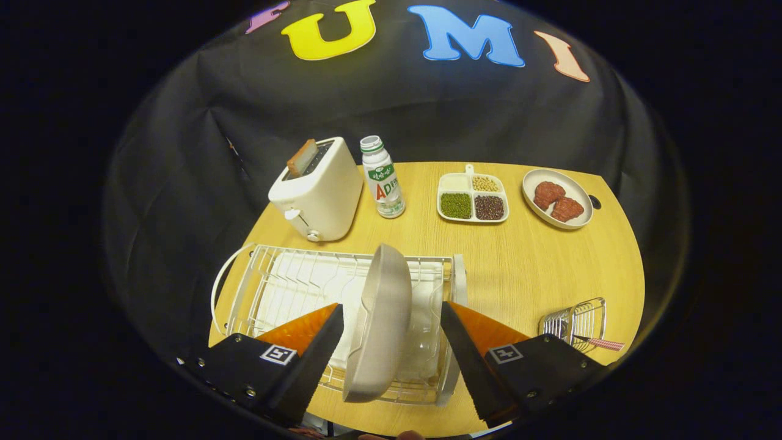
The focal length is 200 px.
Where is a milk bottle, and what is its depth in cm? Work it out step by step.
Pixel: (382, 177)
Edge pixels: (366, 181), (395, 172)
Span in pixels = √((395 - 366)² + (181 - 172)²) = 30 px
True span ≈ 5.4 cm
Distance from the camera = focal length · true span / span in pixels = 200 · 5.4 / 30 = 36.0 cm
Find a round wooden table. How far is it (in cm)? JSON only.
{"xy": [537, 263], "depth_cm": 29.6}
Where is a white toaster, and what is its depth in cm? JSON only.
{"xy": [317, 189], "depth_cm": 31.3}
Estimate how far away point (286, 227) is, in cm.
48.2
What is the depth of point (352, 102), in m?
0.470
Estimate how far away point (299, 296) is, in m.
0.338
